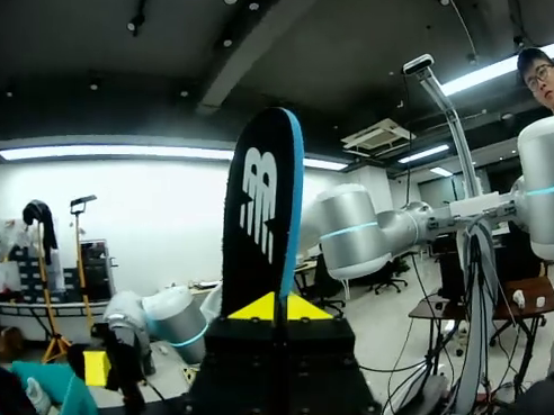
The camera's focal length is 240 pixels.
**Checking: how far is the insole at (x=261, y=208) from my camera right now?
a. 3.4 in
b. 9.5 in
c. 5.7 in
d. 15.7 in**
c

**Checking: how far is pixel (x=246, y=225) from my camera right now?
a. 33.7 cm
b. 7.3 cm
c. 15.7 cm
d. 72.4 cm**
c

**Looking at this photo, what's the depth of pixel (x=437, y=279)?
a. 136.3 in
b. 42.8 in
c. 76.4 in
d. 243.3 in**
a

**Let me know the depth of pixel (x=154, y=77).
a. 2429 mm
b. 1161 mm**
a

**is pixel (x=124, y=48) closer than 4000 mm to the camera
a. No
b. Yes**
b

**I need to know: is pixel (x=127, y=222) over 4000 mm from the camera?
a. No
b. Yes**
a

